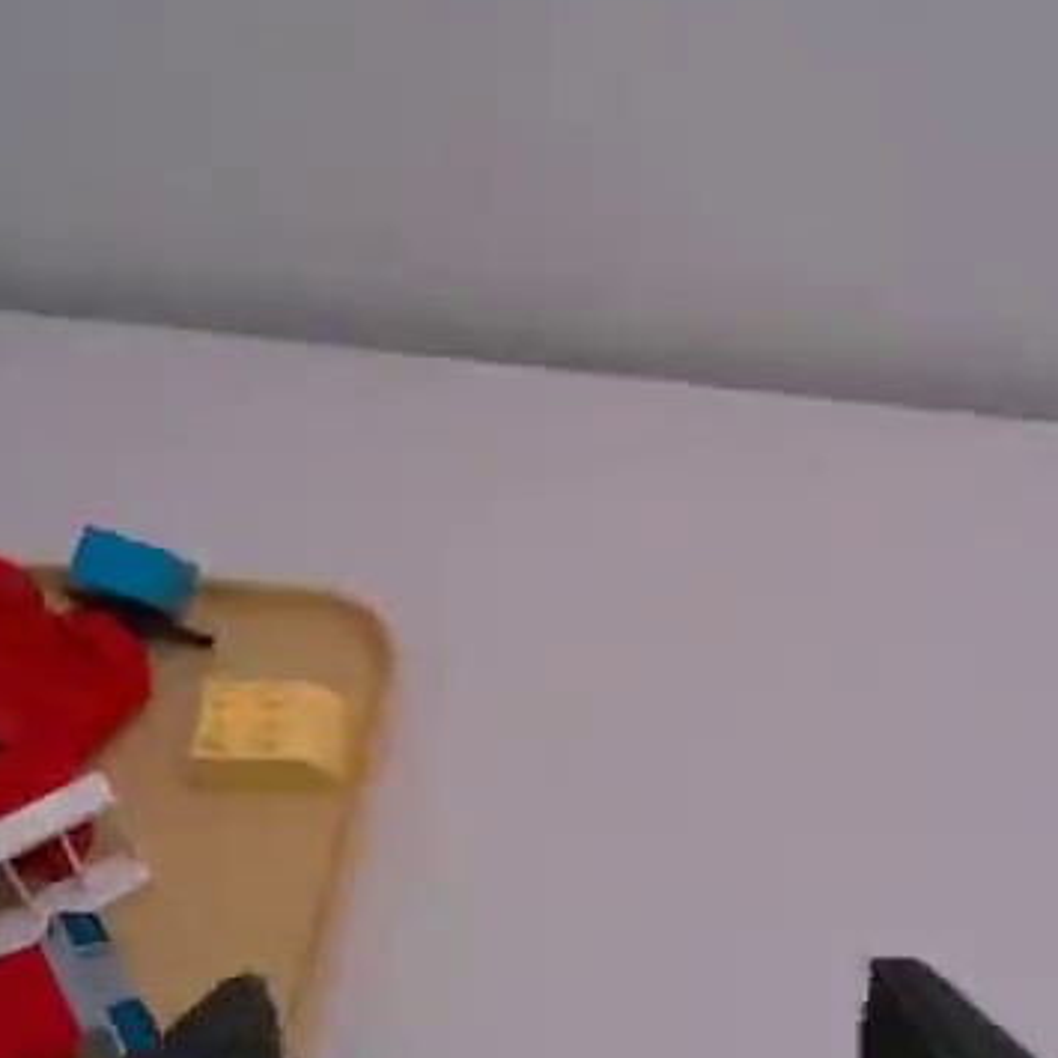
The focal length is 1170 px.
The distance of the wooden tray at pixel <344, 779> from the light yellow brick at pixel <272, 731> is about 2.9 centimeters.
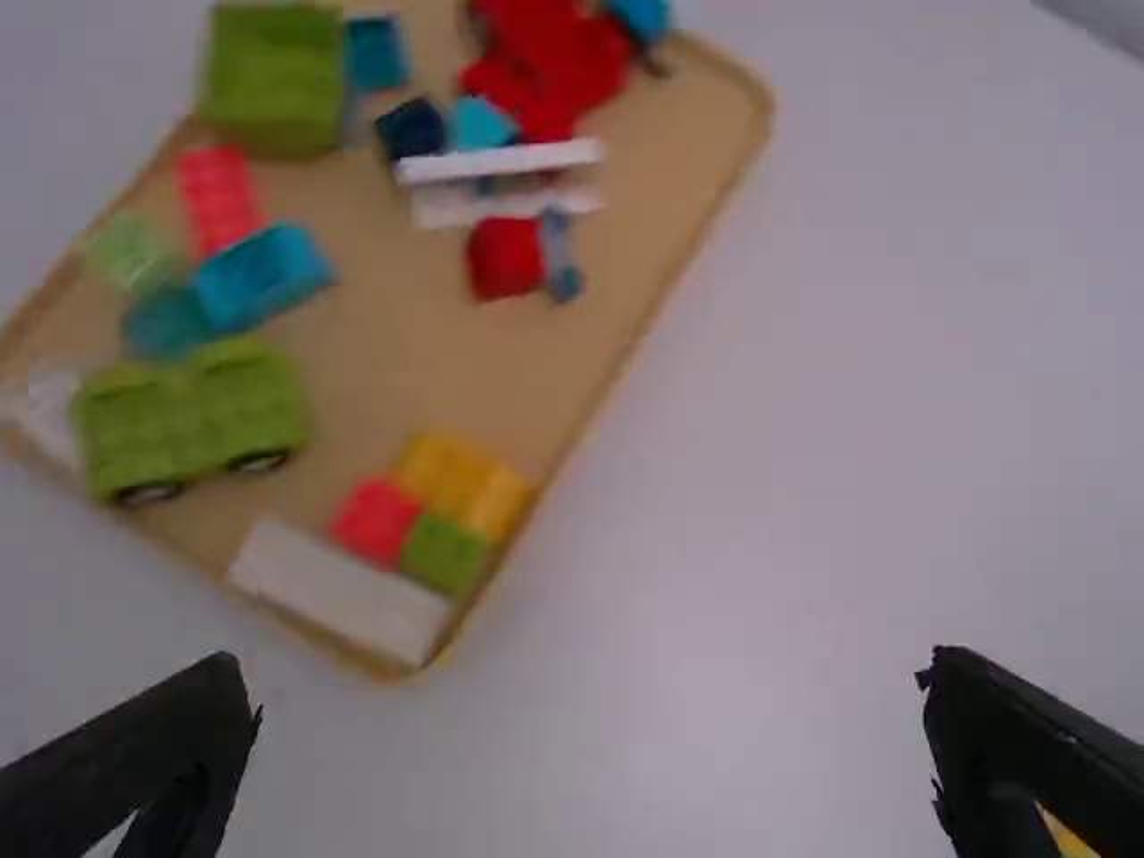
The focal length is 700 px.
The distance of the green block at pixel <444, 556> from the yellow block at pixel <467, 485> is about 3.5 centimeters.
